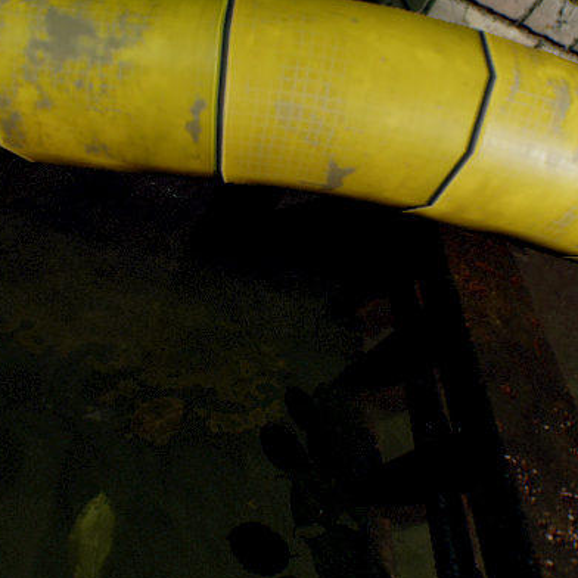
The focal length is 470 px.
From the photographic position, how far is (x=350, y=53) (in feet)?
2.87

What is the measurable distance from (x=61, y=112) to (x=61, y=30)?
15cm

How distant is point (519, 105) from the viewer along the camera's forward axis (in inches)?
37.7

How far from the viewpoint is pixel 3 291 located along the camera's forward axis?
1.22m

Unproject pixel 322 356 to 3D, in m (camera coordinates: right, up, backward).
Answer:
(0.10, -0.21, -1.62)

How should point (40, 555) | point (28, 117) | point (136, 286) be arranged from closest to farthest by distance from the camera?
1. point (28, 117)
2. point (40, 555)
3. point (136, 286)

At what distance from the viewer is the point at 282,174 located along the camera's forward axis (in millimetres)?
996

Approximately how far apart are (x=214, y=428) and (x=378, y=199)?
0.75m

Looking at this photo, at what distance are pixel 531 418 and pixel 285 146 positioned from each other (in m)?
0.70

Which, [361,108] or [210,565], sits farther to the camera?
[210,565]

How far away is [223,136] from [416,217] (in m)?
0.63

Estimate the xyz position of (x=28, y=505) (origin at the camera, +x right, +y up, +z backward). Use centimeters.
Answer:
(-64, -52, -113)

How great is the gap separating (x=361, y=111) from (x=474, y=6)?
0.50m

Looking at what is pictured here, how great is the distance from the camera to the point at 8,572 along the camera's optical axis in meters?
1.05

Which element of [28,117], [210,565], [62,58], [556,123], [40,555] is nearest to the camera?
[62,58]

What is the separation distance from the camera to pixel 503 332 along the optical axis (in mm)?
1104

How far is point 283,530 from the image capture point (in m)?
1.40

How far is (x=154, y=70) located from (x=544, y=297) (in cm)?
196

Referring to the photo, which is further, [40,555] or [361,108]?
[40,555]

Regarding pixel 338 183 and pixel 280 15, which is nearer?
pixel 280 15

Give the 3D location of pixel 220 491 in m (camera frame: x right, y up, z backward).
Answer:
(-0.20, -0.56, -1.37)

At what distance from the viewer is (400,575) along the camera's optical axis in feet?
4.93

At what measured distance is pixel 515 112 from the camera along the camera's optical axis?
37.8 inches
